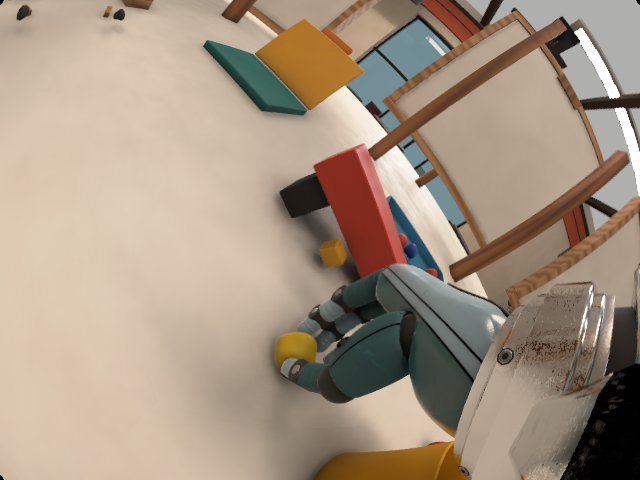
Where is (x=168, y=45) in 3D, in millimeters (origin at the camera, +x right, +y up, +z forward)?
(-224, 288, 219)

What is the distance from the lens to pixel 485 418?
1.18 inches

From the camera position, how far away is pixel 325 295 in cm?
21.3

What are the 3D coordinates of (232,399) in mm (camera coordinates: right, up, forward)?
(-49, -90, 108)

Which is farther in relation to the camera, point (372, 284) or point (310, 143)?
point (310, 143)

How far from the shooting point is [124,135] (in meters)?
0.128

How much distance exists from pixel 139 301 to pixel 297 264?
0.133 metres

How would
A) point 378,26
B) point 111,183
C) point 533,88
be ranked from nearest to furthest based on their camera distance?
point 111,183
point 533,88
point 378,26

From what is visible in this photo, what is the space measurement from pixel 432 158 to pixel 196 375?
1.003 metres

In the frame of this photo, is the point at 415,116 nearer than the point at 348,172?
No

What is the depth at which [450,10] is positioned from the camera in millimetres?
2439

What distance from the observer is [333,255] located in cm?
20.7

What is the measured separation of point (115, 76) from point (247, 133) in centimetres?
17.2

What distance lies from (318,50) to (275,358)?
52.5cm

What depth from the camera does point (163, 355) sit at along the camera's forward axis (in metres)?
0.094

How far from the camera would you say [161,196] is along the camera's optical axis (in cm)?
13.7

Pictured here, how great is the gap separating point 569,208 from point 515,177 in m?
0.335

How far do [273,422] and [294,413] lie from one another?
0.018 m

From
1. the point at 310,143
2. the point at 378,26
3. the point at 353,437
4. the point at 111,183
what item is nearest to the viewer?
the point at 111,183

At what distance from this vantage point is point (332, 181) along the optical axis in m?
0.197

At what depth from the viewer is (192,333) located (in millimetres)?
113

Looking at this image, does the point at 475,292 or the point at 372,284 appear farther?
the point at 475,292

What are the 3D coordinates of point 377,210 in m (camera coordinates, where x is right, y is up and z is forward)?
(0.048, 0.025, 0.196)
